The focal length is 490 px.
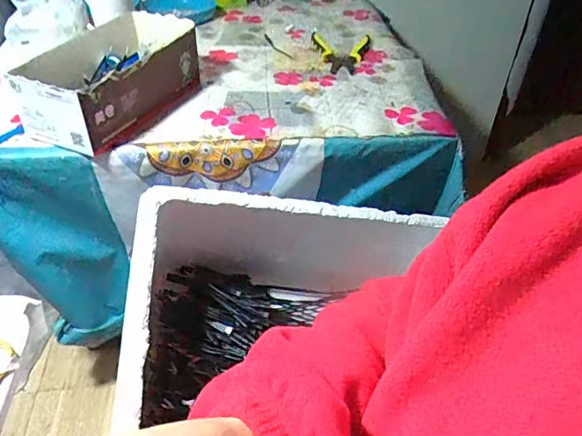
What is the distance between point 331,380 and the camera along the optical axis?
0.949 feet

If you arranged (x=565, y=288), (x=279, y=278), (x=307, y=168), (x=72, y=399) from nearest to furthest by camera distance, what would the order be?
(x=565, y=288)
(x=307, y=168)
(x=279, y=278)
(x=72, y=399)

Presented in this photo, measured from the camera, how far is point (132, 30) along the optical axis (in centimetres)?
75.5

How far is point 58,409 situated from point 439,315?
923mm

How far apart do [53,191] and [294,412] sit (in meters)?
0.581

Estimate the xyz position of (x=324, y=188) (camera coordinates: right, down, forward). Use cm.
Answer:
(5.2, -4.5, 75.6)

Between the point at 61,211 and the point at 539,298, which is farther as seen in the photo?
the point at 61,211

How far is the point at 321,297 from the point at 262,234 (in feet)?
0.616

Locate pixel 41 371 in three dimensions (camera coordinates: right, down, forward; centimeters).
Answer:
(-50.7, 31.2, 100.3)

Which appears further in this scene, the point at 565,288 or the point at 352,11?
the point at 352,11

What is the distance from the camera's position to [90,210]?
748 millimetres

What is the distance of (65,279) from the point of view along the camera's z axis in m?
0.801

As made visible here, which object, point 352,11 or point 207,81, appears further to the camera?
point 352,11

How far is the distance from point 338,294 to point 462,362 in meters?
0.591

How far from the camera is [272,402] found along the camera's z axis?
263 millimetres

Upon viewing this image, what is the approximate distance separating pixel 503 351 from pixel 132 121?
1.940 ft

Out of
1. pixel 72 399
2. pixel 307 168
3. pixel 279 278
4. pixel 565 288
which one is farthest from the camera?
pixel 72 399

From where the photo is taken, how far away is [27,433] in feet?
2.969

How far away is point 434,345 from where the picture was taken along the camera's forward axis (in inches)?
10.09

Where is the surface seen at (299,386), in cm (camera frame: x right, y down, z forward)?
(0.5, 9.4, 27.6)

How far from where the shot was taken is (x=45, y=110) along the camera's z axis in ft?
2.070

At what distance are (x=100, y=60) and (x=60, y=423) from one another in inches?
26.14

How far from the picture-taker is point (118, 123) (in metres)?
0.670
